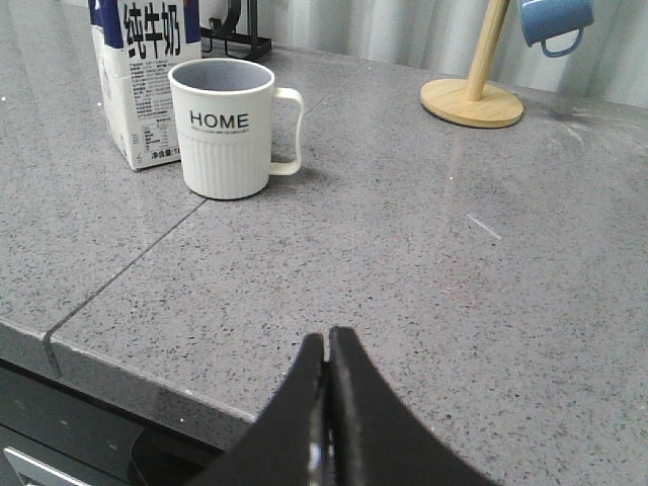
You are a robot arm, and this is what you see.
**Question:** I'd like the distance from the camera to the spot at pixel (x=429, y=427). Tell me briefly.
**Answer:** 26.3 centimeters or so.

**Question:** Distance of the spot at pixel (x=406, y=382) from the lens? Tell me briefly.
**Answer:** Roughly 28.5 centimeters from the viewpoint.

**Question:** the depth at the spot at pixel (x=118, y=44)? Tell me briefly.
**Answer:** Roughly 38.9 centimeters from the viewpoint.

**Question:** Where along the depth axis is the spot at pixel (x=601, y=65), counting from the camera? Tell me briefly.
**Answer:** 75.1 centimeters or so.

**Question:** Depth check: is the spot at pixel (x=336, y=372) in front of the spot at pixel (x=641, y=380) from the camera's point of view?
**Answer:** Yes

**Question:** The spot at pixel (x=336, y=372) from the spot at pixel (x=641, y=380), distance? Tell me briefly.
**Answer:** I get 28.6 centimeters.

